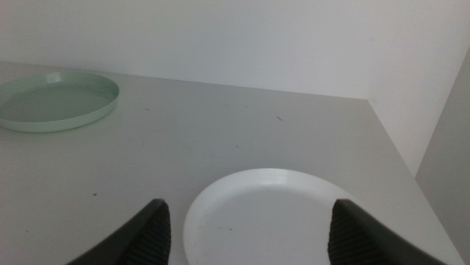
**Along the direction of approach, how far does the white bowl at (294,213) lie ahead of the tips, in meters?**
0.205 metres

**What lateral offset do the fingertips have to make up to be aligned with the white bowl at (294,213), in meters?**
right: 0.057 metres

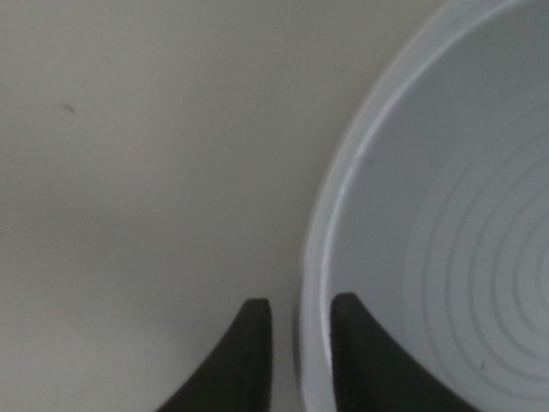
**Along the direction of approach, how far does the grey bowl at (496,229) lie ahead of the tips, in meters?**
0.046 metres

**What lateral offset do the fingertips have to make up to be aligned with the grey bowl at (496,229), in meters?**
right: 0.059 metres

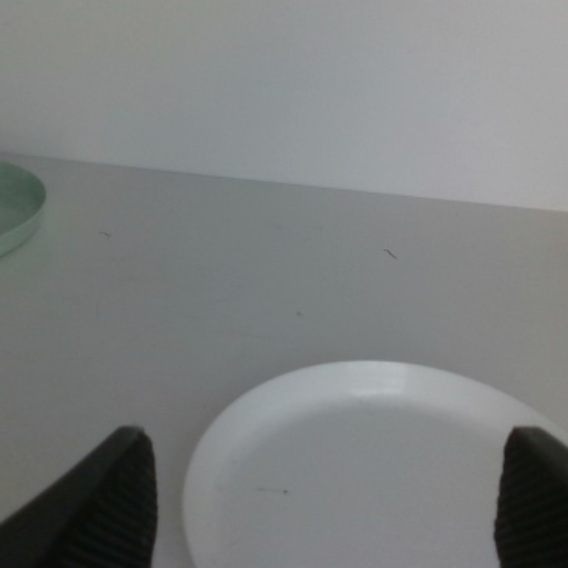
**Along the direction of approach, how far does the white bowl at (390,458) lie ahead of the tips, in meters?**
0.203 metres

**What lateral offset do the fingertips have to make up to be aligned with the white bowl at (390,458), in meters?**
right: 0.040 metres

